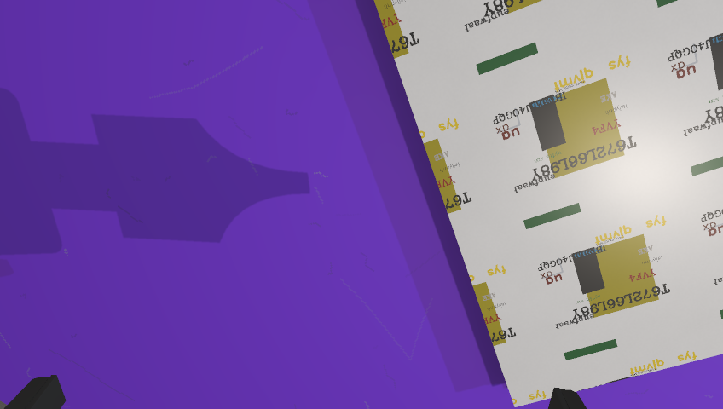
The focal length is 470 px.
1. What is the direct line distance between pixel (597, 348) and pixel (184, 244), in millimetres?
169 mm
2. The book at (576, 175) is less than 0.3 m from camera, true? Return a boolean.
true
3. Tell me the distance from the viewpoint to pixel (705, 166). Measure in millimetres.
160 mm
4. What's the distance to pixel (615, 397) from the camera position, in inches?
7.9 in
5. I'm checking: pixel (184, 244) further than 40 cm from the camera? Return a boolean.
false
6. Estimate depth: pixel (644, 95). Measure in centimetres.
15.5 cm
